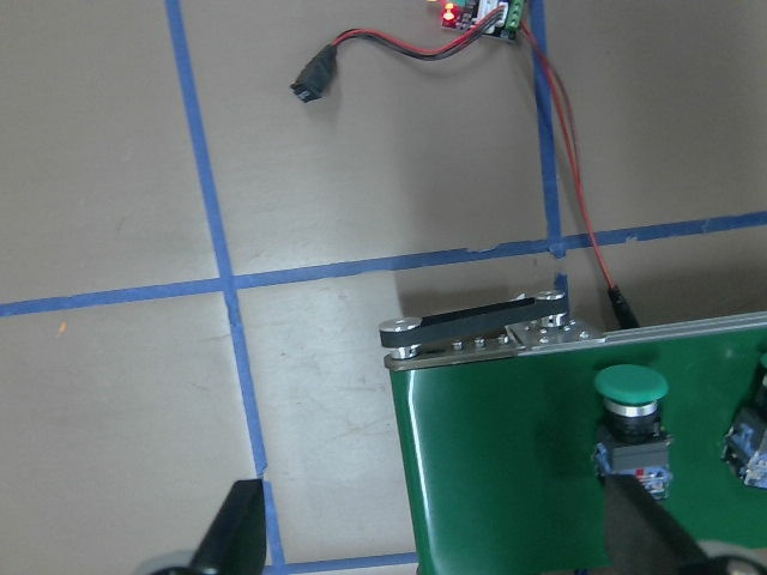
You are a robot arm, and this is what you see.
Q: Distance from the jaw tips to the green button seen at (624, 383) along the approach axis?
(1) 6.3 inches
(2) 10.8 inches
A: 1
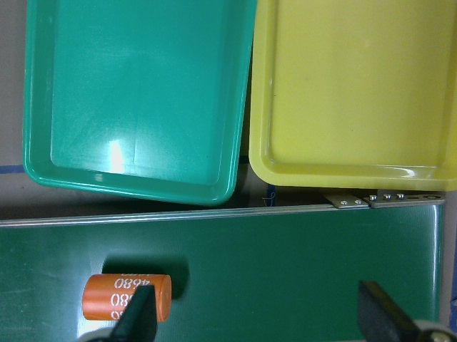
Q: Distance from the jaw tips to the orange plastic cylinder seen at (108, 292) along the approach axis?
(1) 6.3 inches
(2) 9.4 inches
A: 1
